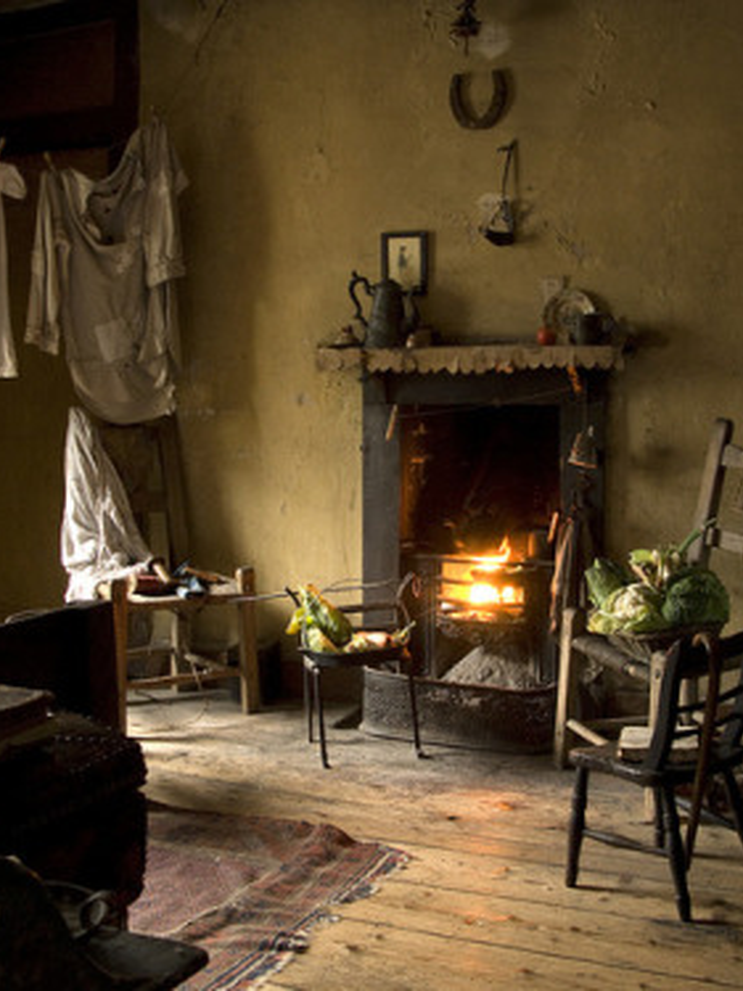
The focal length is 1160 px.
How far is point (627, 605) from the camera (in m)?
4.38
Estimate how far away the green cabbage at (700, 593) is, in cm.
439.5
